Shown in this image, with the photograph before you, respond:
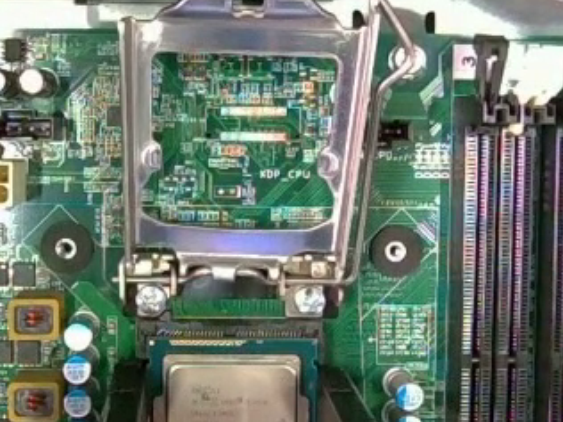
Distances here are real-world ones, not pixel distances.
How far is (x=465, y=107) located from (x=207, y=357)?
80mm

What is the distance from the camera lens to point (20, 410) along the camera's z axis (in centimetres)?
15.2

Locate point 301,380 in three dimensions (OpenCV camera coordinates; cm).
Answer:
(0.4, 3.7, 15.8)

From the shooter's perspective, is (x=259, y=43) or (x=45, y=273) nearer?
(x=259, y=43)

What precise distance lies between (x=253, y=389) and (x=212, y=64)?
0.235 ft

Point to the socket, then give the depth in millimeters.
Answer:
(230, 330), 159 millimeters

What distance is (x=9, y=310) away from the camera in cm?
15.2

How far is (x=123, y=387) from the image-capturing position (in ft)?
0.472

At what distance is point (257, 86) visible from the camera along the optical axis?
15.8 cm

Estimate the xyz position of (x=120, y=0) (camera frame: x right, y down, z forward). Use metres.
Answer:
(-0.037, -0.049, 0.158)

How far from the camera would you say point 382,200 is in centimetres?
16.4

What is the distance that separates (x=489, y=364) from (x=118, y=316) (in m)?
0.085

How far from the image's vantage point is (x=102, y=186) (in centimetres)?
15.6

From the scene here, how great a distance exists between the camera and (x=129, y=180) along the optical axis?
0.150m

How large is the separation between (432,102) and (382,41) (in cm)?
1.8

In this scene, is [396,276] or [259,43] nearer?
[259,43]

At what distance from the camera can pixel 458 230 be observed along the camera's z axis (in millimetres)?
166
